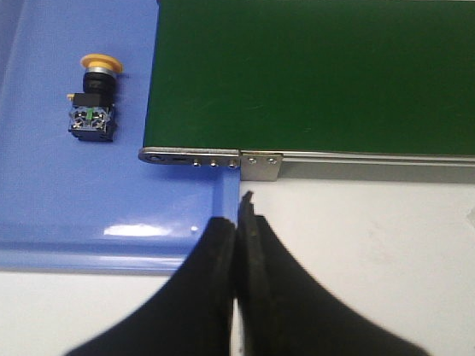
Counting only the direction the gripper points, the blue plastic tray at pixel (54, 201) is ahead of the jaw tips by 24.2 centimetres.
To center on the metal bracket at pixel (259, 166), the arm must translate right.
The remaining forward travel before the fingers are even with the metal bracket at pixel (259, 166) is 21.7 centimetres.
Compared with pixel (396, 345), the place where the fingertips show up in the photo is higher.
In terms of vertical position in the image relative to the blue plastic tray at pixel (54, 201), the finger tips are further down.
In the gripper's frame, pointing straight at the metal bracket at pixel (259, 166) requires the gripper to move down.
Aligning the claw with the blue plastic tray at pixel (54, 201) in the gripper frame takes 15.8 centimetres to the left and 10.3 centimetres down.
